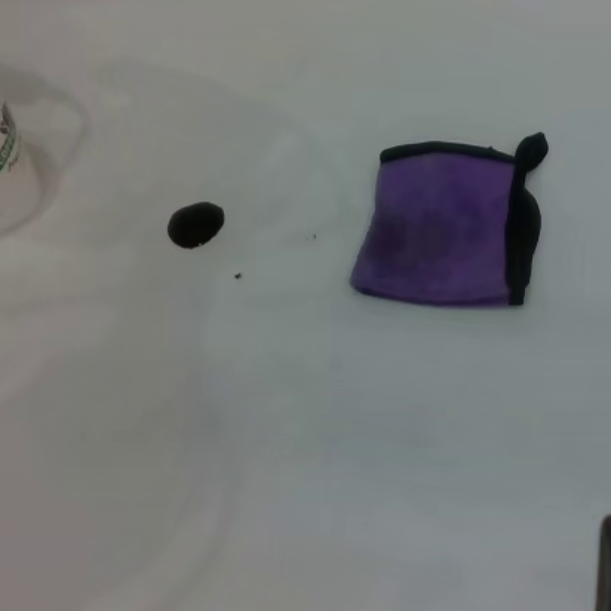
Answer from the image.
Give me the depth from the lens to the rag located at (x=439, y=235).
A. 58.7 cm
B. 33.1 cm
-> A
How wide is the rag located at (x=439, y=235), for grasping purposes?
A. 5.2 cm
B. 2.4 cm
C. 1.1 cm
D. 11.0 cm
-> D
